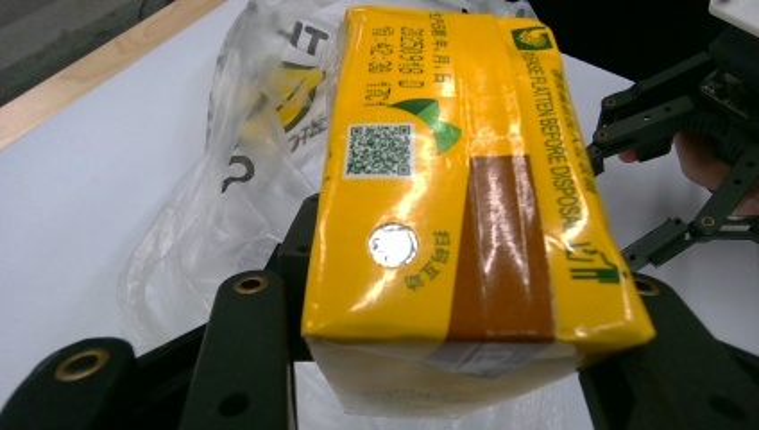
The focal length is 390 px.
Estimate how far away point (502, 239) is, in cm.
6.5
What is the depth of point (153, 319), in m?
0.16
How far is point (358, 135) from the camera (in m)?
0.07
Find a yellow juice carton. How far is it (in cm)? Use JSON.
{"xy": [469, 291], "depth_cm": 6.1}
